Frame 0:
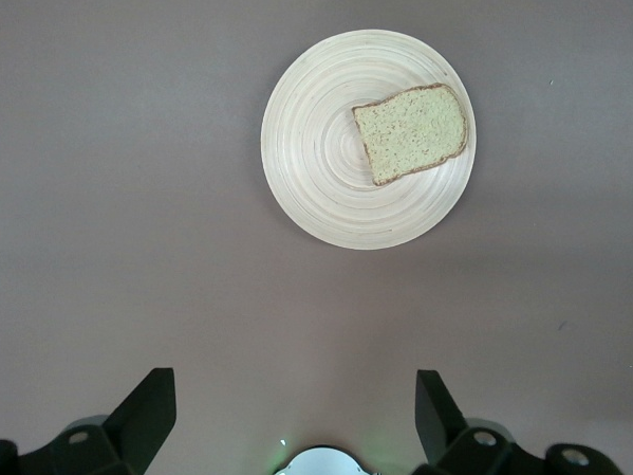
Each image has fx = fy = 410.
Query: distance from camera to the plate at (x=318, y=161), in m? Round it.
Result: 0.61 meters.
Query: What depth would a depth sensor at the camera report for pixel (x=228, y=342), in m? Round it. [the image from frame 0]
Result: 0.70 meters.
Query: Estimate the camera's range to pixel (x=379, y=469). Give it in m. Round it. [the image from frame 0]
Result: 0.75 meters.
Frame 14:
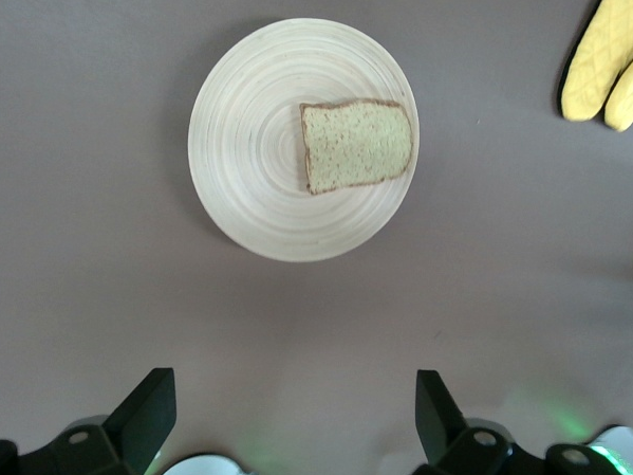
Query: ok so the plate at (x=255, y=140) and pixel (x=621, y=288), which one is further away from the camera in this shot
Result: Pixel (x=621, y=288).
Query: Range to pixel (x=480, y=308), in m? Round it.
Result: 0.76 meters.
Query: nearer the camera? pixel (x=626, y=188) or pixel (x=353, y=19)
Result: Pixel (x=353, y=19).
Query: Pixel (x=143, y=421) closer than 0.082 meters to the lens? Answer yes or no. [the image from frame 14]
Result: No.
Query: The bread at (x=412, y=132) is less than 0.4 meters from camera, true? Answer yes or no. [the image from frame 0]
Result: No.
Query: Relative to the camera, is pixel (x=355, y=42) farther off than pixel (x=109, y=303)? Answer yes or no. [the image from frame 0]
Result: No.
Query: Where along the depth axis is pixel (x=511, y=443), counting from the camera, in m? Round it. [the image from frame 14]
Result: 0.10 meters.
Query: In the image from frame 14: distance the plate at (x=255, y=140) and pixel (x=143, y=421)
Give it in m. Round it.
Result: 0.44 meters.
